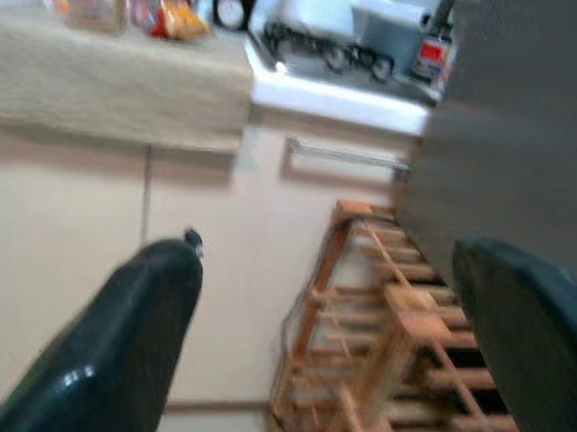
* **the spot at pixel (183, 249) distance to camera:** 90 millimetres
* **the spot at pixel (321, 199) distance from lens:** 631 millimetres
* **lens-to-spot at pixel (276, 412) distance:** 842 millimetres
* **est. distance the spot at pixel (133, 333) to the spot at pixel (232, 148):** 483 millimetres
